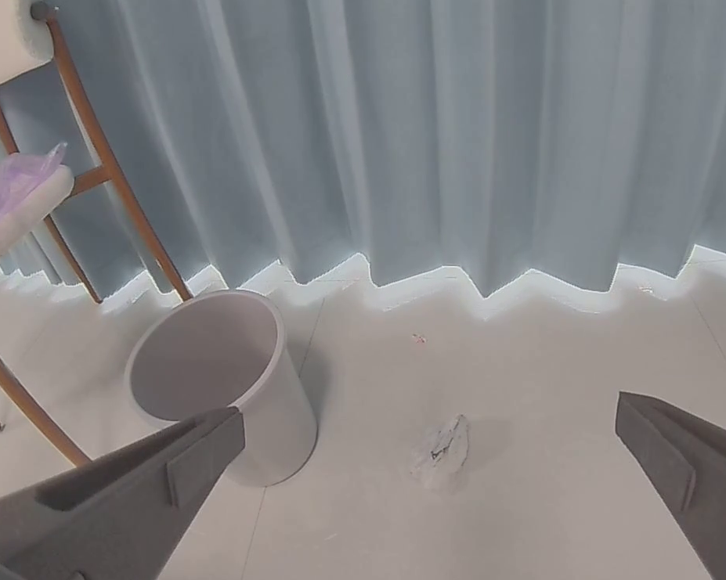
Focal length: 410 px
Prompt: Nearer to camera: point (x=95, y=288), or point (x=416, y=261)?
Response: point (x=416, y=261)

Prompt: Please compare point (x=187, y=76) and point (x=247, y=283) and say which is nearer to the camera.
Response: point (x=187, y=76)

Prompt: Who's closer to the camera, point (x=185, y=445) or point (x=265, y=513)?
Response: point (x=185, y=445)

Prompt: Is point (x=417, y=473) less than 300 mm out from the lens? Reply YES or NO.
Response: NO

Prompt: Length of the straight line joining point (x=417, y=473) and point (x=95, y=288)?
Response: 947 mm

